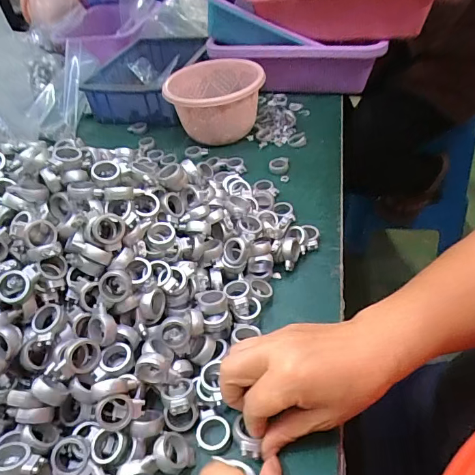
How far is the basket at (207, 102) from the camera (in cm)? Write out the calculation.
Edge pixels: (162, 86), (262, 86)
Physical size ≈ 15.1 cm
Size in the image = 262 - 162 = 100 px
Focal length ≈ 420 px
Depth = focal length · physical size / size in the image = 420 · 15.1 / 100 = 63.4 cm
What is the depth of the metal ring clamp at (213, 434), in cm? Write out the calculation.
Edge pixels: (213, 409), (213, 453)
Physical size ≈ 3.4 cm
Size in the image = 453 - 409 = 44 px
Depth = focal length · physical size / size in the image = 420 · 3.4 / 44 = 32.5 cm
